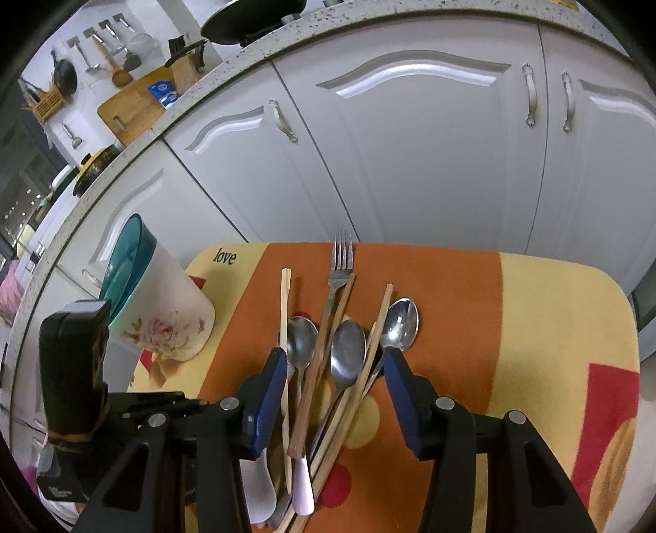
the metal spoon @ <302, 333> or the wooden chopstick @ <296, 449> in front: The wooden chopstick
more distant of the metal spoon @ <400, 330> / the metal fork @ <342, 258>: The metal fork
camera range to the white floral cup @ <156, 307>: 20 cm
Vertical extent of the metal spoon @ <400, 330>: 2 cm
